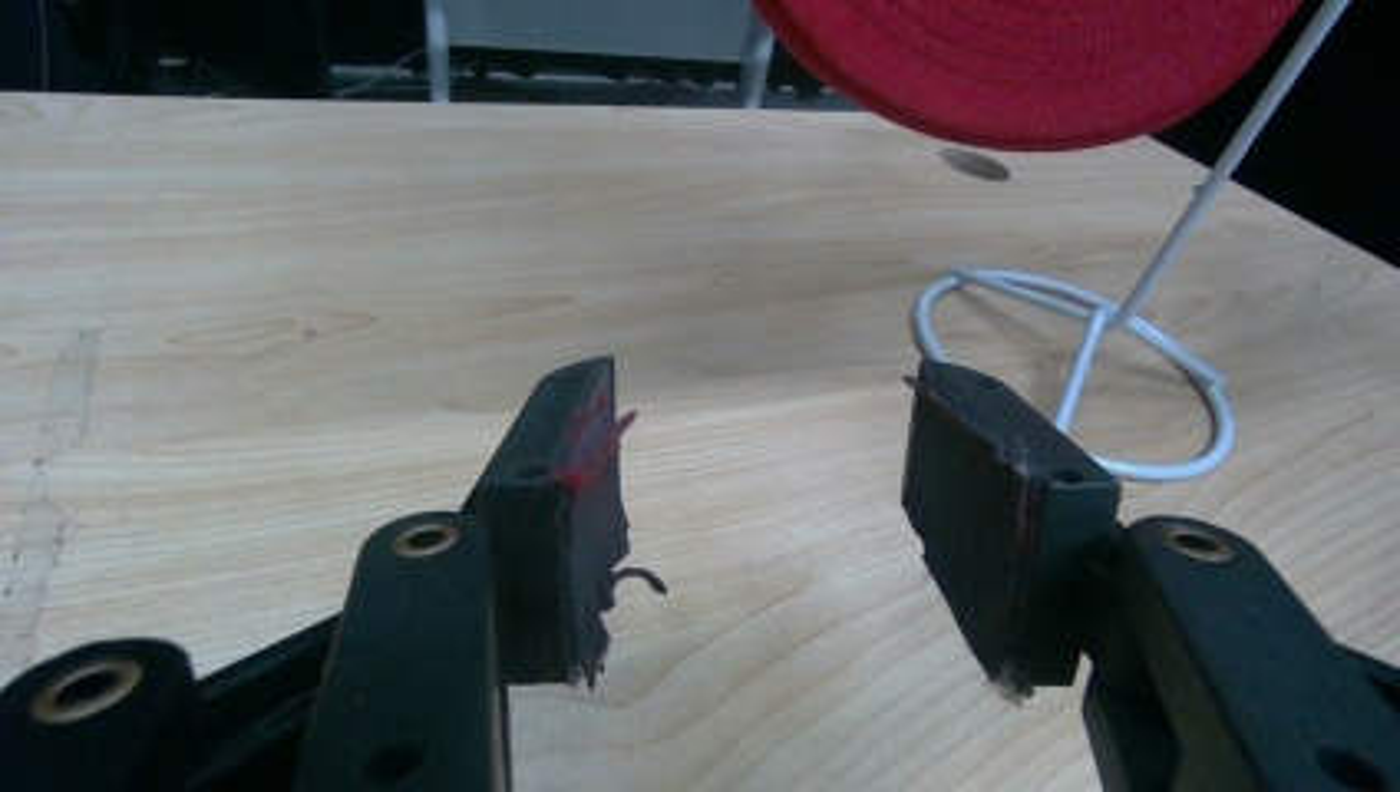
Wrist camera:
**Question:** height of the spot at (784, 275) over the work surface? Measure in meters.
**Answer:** The spot at (784, 275) is 0.000m above the work surface.

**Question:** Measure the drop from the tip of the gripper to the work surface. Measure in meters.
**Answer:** The tool tip's height over the work surface is 0.086m.

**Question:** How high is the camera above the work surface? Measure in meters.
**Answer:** The camera is 0.164m above the work surface.

